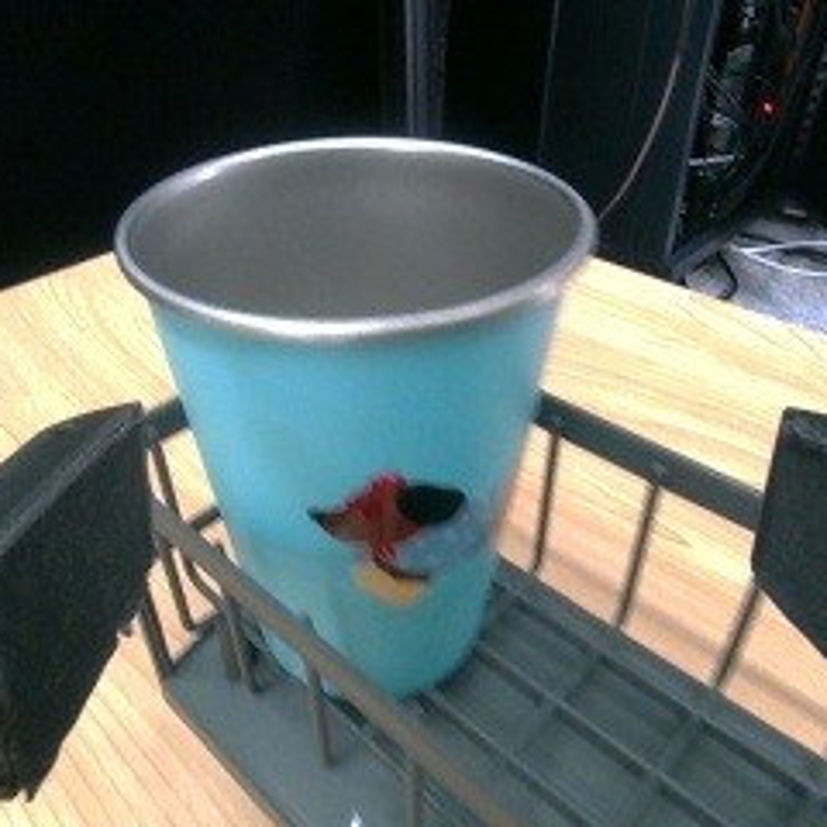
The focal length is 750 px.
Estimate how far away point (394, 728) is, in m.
0.121
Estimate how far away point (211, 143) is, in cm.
129.3
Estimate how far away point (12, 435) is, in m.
0.350
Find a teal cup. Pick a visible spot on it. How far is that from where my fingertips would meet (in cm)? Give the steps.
Where the fingertips would meet: at (437, 456), depth: about 11.2 cm
Teal cup: at (349, 267), depth: about 18.2 cm
Forward = object depth - fingertip depth = 18.2 - 11.2 = 7.0 cm
Right of the fingertips: about -1.6 cm
Down from the fingertips: about -4.2 cm
Straight-line distance = sqrt(forward^2 + right^2 + down^2) = sqrt(7.0^2 + (-1.6)^2 + (-4.2)^2) = 8.3 cm
